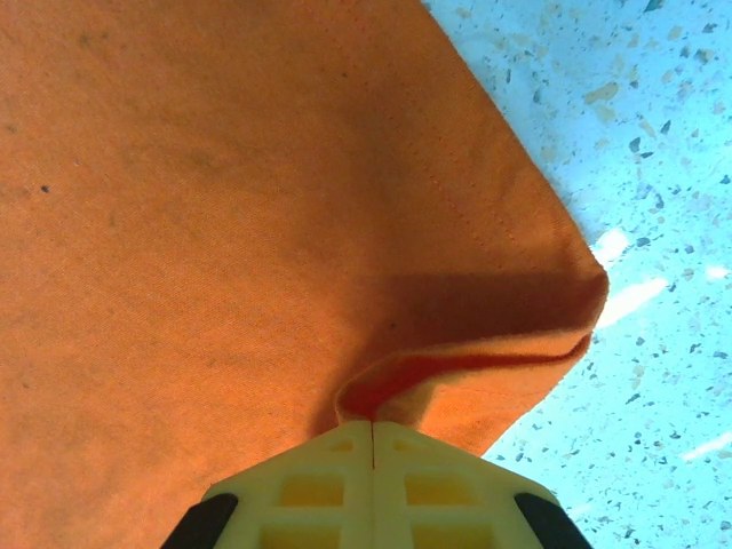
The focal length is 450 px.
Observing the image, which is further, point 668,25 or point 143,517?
point 143,517

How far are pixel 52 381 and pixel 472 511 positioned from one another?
15.4cm

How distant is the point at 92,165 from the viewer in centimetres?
12.4

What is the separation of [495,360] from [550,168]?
50mm

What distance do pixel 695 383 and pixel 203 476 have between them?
15.9 centimetres

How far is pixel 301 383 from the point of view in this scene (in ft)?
0.46

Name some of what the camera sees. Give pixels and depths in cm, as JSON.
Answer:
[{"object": "t-shirt", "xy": [230, 229], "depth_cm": 12.5}]

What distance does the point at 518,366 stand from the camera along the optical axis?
11.2 centimetres

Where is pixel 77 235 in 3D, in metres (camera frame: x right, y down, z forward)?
(-0.086, -0.013, 0.132)

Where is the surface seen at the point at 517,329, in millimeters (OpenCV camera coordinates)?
(41, 14, 122)

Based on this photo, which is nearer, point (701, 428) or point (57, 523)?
point (701, 428)

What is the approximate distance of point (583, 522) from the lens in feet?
0.47

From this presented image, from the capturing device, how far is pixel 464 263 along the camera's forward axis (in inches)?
4.66

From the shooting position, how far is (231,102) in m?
0.11

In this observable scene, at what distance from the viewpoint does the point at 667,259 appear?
113 millimetres

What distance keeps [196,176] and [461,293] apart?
79 mm

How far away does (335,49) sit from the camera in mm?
106

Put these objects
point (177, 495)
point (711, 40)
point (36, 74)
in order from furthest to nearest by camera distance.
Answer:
point (177, 495) → point (36, 74) → point (711, 40)
